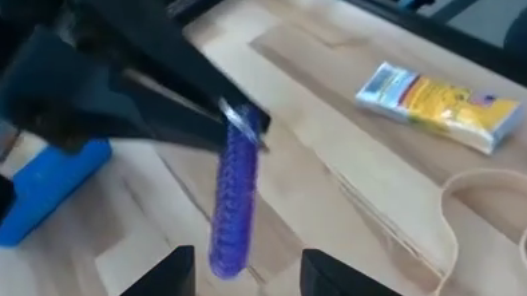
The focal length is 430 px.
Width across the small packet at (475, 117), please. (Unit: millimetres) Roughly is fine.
32 mm
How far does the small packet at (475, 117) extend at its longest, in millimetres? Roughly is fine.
96 mm
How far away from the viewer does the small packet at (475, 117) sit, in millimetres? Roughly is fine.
263 mm
